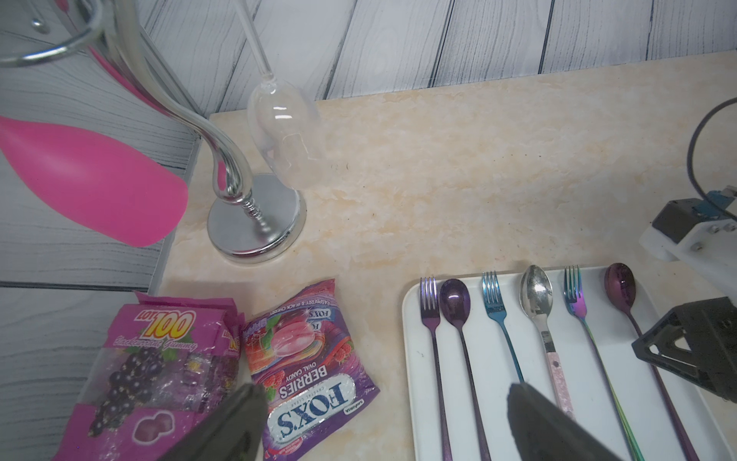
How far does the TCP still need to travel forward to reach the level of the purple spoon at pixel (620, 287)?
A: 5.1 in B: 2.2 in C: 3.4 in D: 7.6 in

D

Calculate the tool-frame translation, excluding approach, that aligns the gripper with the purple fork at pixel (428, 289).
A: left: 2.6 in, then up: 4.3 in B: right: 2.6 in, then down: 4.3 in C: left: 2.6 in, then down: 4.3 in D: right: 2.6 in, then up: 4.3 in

B

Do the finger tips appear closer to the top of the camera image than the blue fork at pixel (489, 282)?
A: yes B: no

B

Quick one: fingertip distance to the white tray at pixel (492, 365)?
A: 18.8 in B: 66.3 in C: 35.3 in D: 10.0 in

D

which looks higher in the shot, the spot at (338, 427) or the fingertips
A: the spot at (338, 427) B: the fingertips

B

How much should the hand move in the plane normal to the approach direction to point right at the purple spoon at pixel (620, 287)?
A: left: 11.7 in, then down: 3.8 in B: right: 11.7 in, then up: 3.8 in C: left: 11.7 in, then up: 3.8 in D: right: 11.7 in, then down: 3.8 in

D

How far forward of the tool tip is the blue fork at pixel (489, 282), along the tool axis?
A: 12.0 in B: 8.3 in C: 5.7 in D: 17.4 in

B

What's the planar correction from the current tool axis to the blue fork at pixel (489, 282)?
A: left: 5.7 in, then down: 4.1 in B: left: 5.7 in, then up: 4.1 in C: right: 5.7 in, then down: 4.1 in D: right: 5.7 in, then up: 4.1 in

C

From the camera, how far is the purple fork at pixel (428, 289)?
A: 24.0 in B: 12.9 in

B

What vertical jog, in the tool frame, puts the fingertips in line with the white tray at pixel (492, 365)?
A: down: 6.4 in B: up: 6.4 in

A

